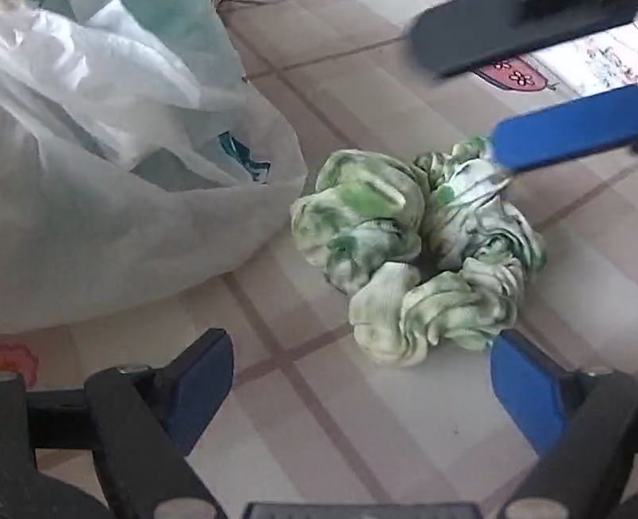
What depth does the camera see the spot at pixel (246,148) at, in cm? Answer: Roughly 22.8cm.
Please tell me whether the spot at pixel (299,198) or the spot at pixel (247,449) is farther from the camera. Answer: My answer is the spot at pixel (299,198).
Tell me: the spot at pixel (1,168) or the spot at pixel (399,32), which is nearer the camera? Answer: The closer one is the spot at pixel (1,168).
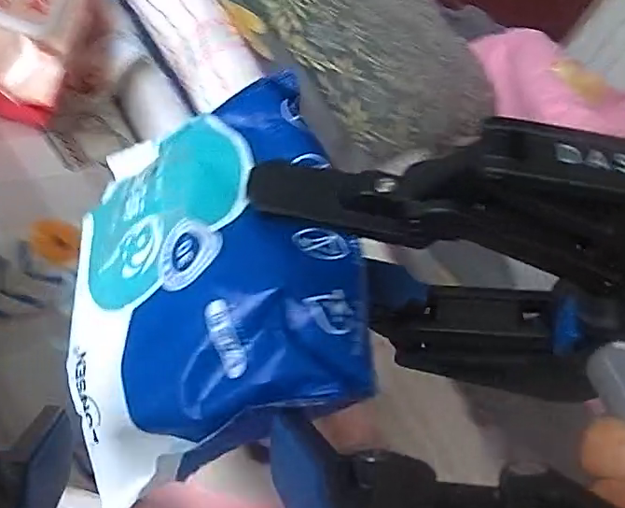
What depth does the camera see the spot at pixel (477,34) at, in cm? Answer: Roughly 116.3cm.
Please tell me whether the spot at pixel (451,121) or the spot at pixel (232,257) is farther from the camera. Answer: My answer is the spot at pixel (451,121).
Tell me: the spot at pixel (46,103) or the spot at pixel (218,241), which is nearer the camera? Answer: The closer one is the spot at pixel (218,241).
